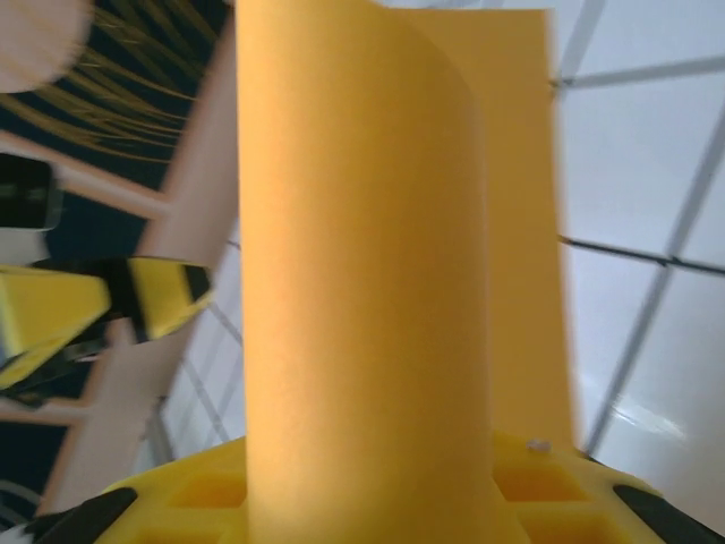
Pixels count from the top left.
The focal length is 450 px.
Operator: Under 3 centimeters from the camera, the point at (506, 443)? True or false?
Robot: False
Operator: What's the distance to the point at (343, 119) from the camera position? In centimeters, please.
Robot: Around 5.3 centimeters
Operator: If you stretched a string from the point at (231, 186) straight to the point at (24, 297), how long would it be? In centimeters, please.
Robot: Around 57.2 centimeters
